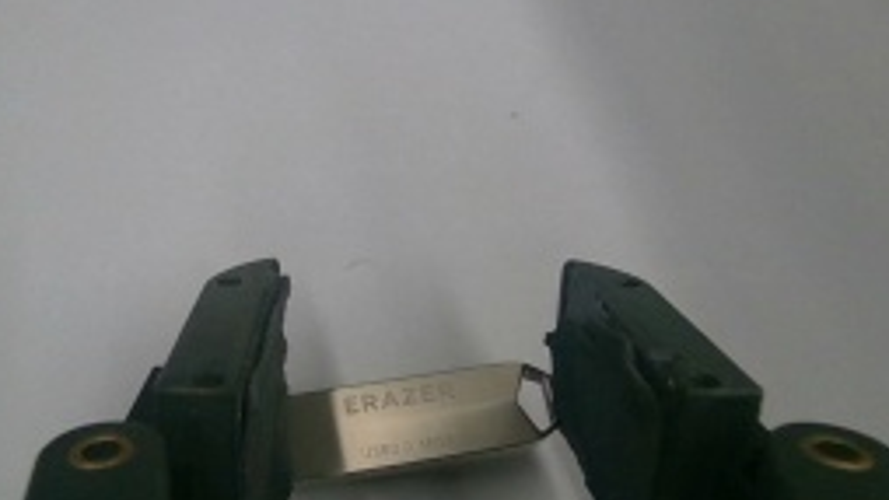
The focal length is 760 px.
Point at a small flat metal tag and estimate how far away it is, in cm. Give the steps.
Location: (421, 421)
Edges: (413, 379), (425, 462)
Apparent size = sqrt((425 - 413)^2 + (462 - 379)^2) = 84 px
Actual size: about 1.0 cm
Distance from the camera = focal length * actual size / apparent size = 760 * 1.0 / 84 = 9.0 cm
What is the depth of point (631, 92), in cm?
15.2
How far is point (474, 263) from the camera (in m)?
0.13
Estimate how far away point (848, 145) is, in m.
0.15
